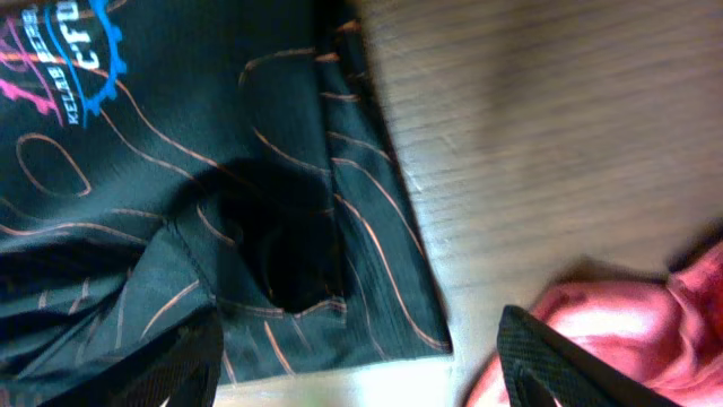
Imagine someone sliding the black garment at <201, 191> over to the coral-red garment at <646, 326>. Right or left, in the image? right
I need the image direction: is the black garment at <201, 191> up or down from the coral-red garment at <646, 326> in this shot? up
